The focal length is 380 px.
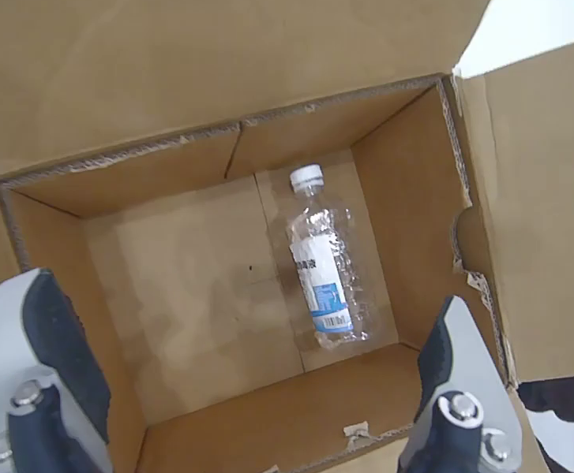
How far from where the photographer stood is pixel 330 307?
348 mm

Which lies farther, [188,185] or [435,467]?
[188,185]

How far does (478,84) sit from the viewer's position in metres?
0.278

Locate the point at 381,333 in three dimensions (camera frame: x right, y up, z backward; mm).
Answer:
(106, -109, -422)

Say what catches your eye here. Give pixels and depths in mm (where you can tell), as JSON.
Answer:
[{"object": "box", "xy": [174, 20], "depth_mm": 179}, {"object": "water bottle", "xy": [322, 273]}]

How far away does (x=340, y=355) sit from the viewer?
1.343ft

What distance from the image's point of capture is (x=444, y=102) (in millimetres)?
282

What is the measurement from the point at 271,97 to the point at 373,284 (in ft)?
0.828

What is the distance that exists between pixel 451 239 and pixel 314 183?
0.131m

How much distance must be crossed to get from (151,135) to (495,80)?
23.1cm

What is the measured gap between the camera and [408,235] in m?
0.363

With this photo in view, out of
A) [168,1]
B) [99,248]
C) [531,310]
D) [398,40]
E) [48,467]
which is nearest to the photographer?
[48,467]

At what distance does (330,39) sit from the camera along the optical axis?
22.1cm

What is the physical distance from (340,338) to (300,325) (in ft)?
0.181

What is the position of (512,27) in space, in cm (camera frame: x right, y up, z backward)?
(27.4, 25.6, -49.5)

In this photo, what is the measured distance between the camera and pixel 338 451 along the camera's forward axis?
0.247 meters

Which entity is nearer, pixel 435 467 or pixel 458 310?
pixel 435 467

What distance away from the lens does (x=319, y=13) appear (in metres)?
0.205
